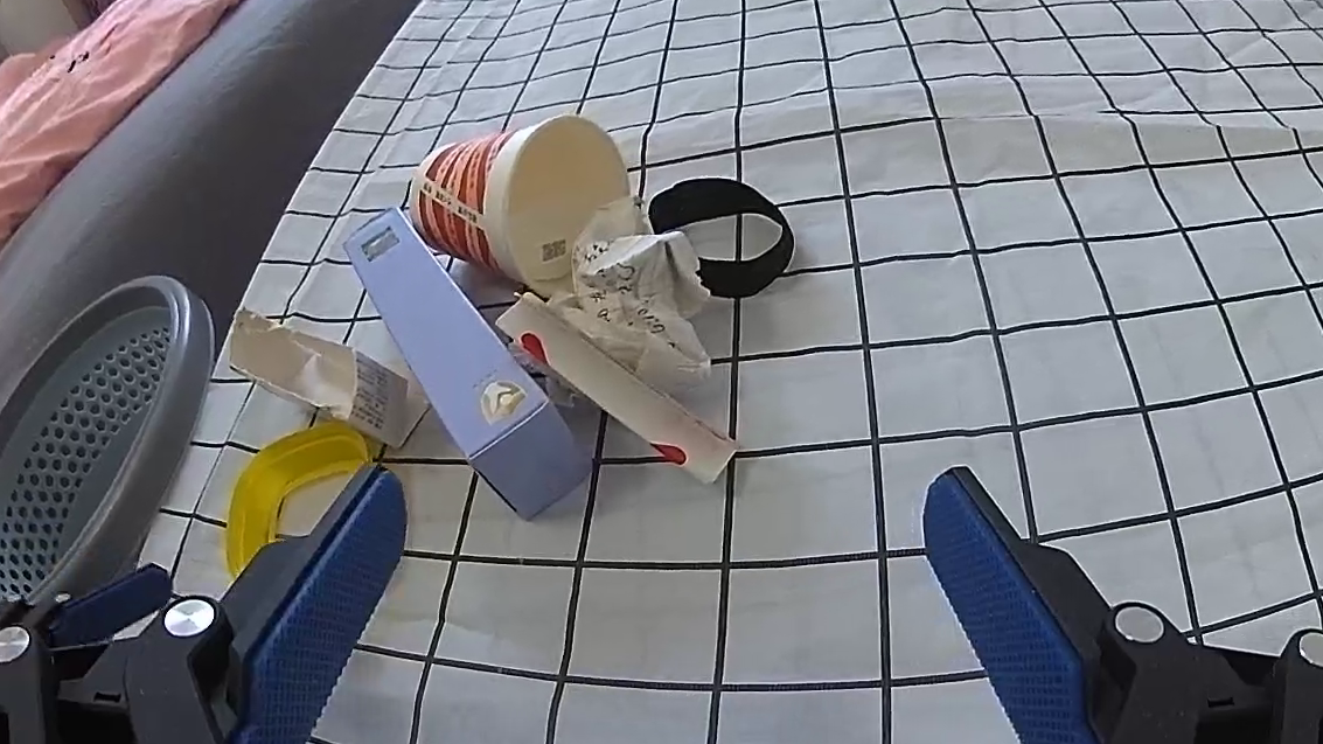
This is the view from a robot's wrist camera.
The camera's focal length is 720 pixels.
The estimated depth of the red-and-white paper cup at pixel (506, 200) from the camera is 253 millimeters.
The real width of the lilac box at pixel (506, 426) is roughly 31 millimeters.
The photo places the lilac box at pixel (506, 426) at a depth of 205 millimeters.
